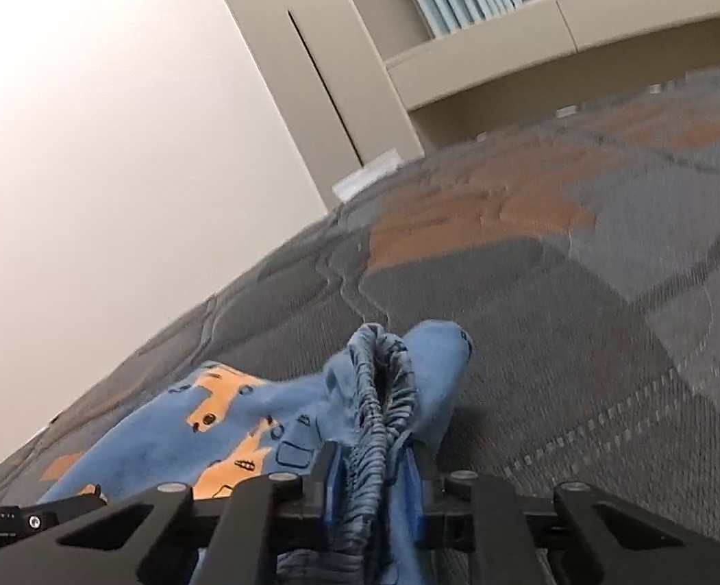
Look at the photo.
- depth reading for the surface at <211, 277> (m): 1.81
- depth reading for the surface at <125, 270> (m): 1.57
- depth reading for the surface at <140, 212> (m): 1.63
